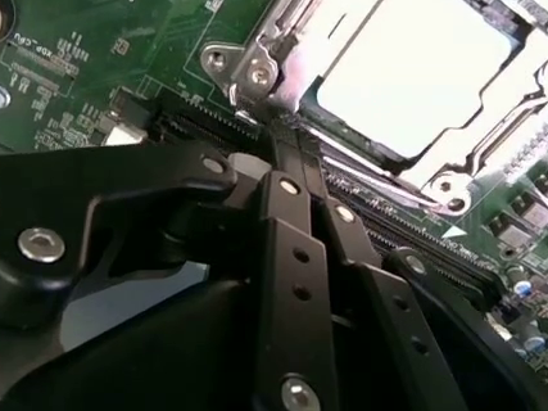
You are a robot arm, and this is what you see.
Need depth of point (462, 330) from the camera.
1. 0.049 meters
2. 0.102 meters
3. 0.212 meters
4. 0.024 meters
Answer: 2
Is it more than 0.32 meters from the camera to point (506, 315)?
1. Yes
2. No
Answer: 2
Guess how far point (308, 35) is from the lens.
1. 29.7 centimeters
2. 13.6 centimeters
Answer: 2
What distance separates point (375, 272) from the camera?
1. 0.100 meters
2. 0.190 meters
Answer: 1
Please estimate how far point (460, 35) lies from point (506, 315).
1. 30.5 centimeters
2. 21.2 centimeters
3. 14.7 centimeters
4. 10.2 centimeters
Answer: 4
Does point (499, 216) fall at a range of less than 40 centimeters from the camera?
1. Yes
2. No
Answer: 1
